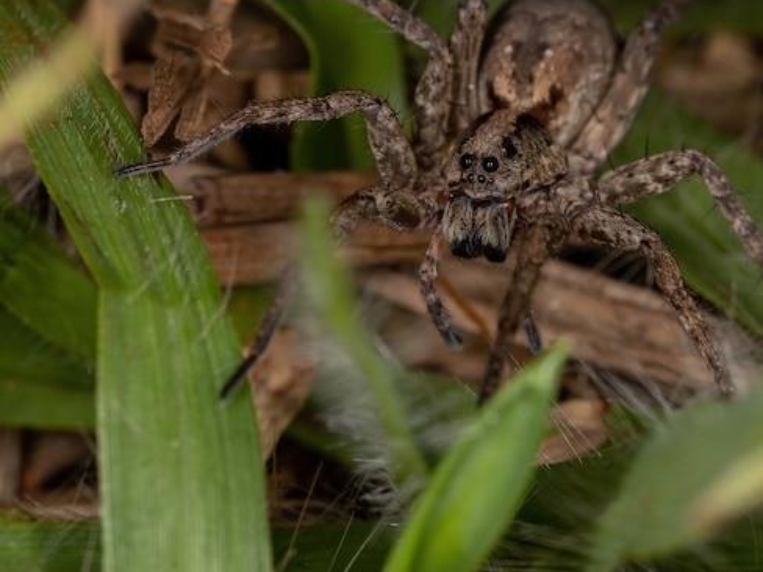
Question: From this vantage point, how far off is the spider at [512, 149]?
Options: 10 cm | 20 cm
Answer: 10 cm

